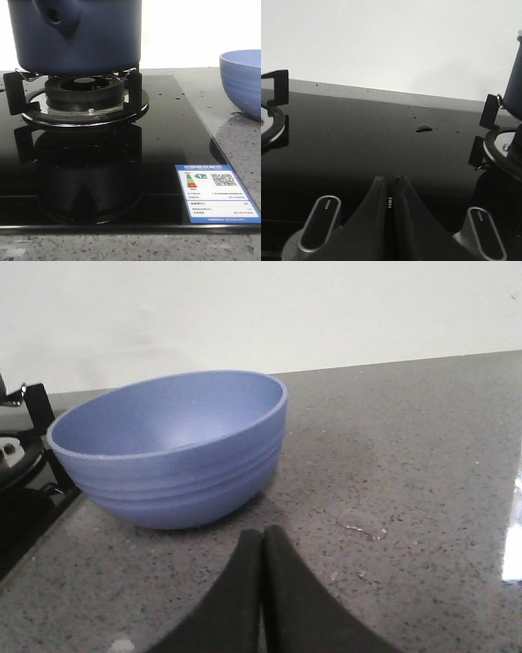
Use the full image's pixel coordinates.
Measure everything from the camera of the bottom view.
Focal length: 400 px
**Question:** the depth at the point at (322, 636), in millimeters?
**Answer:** About 64 mm from the camera.

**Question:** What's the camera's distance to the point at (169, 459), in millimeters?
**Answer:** Its depth is about 191 mm.

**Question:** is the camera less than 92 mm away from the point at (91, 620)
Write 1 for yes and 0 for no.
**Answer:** 0

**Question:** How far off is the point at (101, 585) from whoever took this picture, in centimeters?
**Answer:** Roughly 22.2 cm.

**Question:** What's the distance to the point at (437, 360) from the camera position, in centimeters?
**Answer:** Roughly 51.7 cm.

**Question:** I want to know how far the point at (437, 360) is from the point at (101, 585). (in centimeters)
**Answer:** About 46.9 cm, straight-line.

